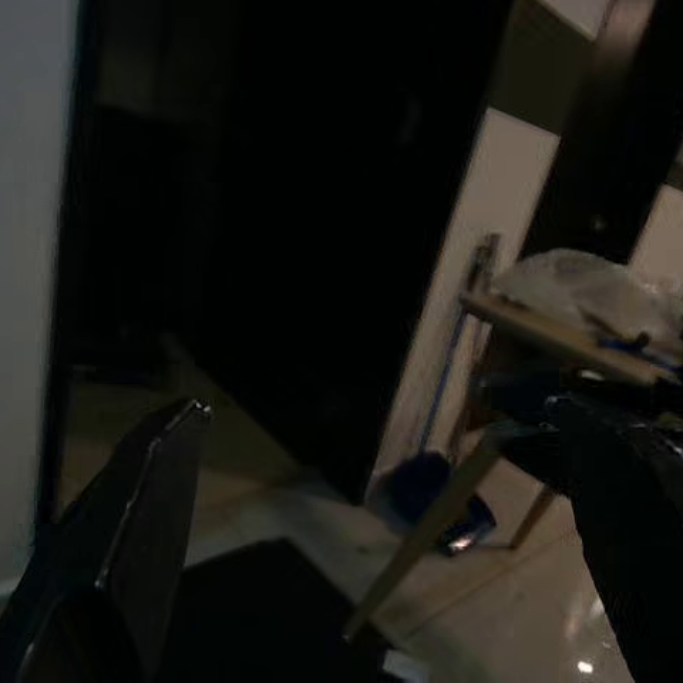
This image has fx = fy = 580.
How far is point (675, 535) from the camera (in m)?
0.07
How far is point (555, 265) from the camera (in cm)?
95.7
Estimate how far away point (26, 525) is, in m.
0.90
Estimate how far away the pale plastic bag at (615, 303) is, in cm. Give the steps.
Physical span ≈ 27.4 cm
Edges: (517, 264), (680, 329)
Apparent span = √((680 - 517)² + (329 - 264)²) = 175 px
Depth = focal length · physical span / apparent span = 580 · 27.4 / 175 = 90.8 cm
